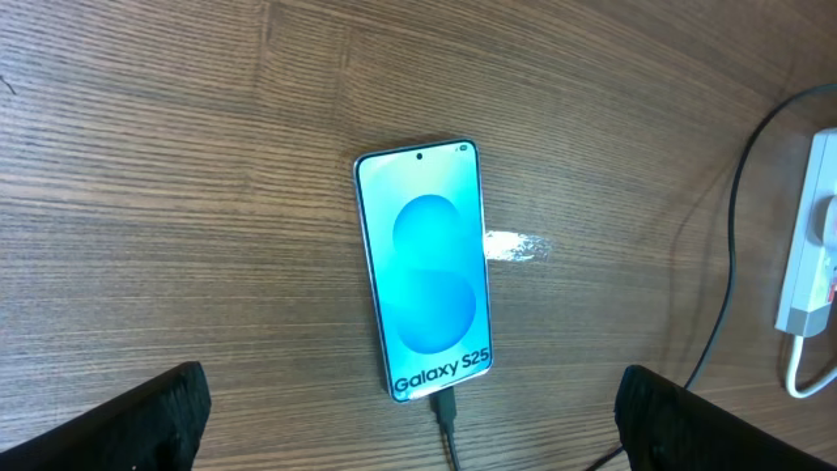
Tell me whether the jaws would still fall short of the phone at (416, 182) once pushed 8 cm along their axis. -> Yes.
